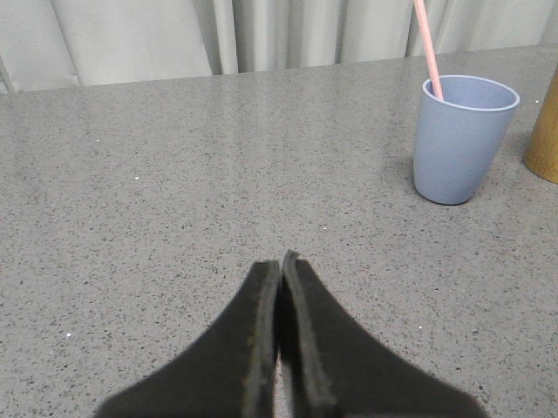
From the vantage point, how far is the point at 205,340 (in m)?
0.077

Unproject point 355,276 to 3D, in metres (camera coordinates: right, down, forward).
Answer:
(0.059, 0.068, 0.335)

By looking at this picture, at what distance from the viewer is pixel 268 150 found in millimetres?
497

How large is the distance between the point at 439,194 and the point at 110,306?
0.982 feet

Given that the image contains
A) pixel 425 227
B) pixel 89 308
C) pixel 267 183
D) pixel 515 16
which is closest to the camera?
pixel 89 308

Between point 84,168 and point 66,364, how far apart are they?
24.2cm

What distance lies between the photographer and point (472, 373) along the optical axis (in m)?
0.269

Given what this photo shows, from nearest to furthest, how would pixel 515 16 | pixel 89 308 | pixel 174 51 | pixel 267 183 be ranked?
1. pixel 89 308
2. pixel 267 183
3. pixel 174 51
4. pixel 515 16

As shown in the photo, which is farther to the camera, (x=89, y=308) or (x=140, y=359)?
(x=89, y=308)

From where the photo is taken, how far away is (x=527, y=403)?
0.253 meters

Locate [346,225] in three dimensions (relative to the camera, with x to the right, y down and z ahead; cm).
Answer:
(6.0, 3.2, 38.6)

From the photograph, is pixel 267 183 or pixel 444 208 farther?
pixel 267 183

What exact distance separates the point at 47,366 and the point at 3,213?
0.187 metres

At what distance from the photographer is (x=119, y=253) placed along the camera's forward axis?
35.2cm

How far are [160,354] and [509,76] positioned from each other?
68.1 centimetres

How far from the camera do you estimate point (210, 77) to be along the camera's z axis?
683mm

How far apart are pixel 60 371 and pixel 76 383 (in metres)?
0.015

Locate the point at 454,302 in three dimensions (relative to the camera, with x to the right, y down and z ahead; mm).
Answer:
(128, 83, 315)

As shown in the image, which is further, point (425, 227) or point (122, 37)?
point (122, 37)

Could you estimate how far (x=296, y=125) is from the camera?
0.548 meters

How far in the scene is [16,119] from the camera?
0.551m

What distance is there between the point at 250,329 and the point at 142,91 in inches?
23.89

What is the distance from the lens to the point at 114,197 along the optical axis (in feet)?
1.367
